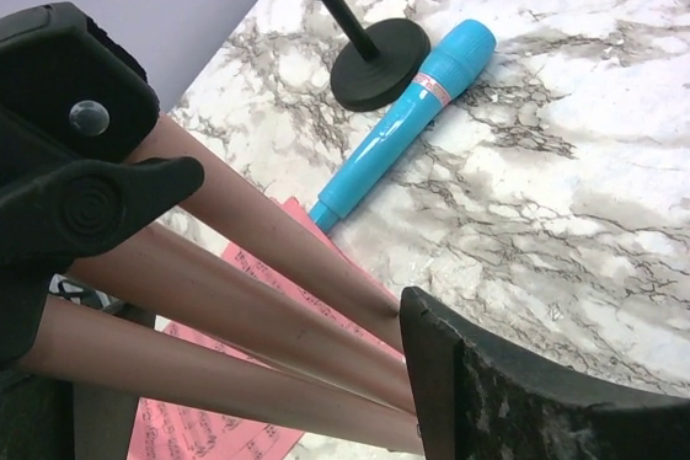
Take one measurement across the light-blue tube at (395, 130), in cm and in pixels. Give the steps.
True size ≈ 21.9 cm
Opposite edges: (314, 223), (486, 27)
Size in pixels = sqrt((486 - 314)^2 + (223 - 27)^2) = 261 px
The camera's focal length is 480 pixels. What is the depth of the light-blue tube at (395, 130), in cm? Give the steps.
Depth = focal length * true size / size in pixels = 480 * 21.9 / 261 = 40.3 cm
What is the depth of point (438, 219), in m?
0.39
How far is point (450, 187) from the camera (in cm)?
39.5
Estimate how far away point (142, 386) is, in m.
0.10
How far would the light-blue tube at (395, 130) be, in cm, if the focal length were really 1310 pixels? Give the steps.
Depth = focal length * true size / size in pixels = 1310 * 21.9 / 261 = 109.9 cm
